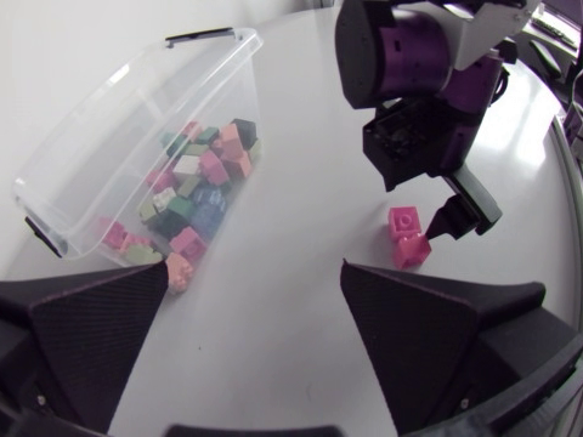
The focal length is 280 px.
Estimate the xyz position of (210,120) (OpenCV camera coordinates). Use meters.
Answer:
(-0.071, -0.088, 0.228)

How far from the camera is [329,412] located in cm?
20.8

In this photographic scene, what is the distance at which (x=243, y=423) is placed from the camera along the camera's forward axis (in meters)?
0.208

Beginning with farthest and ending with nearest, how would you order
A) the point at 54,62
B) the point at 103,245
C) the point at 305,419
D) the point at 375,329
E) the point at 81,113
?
the point at 54,62, the point at 81,113, the point at 305,419, the point at 103,245, the point at 375,329

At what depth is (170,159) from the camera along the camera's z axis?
193 mm

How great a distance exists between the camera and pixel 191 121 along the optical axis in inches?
7.90

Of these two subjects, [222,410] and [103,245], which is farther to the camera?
[222,410]

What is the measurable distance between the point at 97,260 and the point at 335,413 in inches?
14.21

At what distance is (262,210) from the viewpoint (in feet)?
1.099

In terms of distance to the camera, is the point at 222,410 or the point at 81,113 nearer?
the point at 222,410

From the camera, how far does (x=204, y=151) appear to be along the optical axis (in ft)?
0.785

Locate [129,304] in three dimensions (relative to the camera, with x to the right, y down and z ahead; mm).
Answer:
(-48, 27, 70)

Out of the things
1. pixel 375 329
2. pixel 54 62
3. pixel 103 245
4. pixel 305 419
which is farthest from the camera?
pixel 54 62

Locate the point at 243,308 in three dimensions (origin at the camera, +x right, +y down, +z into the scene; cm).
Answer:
(-4.8, 9.5, 27.2)

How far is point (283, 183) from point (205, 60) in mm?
191

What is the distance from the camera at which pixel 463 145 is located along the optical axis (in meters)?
0.178

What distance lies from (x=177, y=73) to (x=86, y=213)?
279 millimetres

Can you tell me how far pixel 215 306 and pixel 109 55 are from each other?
559 mm

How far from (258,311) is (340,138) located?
0.260 meters

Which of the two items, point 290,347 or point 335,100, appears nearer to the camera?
point 290,347

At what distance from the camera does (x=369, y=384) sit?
218 millimetres

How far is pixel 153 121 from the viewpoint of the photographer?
0.340 meters

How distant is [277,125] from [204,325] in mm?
310
